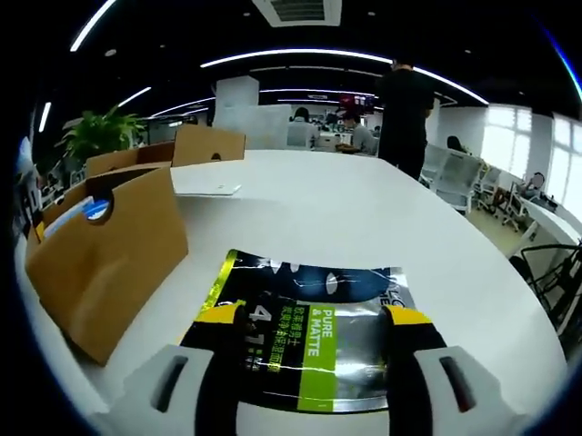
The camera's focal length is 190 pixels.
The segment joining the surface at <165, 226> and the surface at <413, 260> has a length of 0.25 meters.
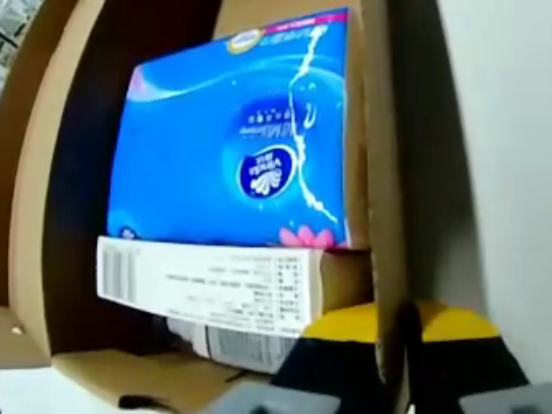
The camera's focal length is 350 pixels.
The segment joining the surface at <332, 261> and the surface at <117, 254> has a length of 0.10 meters.
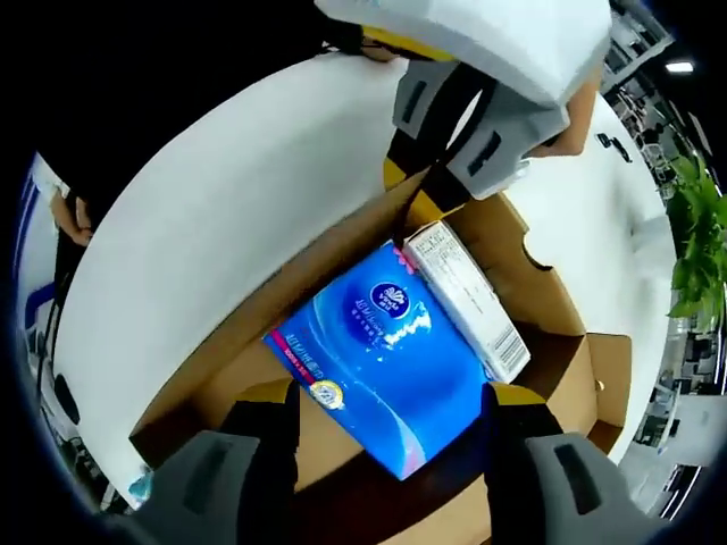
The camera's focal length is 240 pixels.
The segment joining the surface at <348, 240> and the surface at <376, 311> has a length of 0.04 meters.
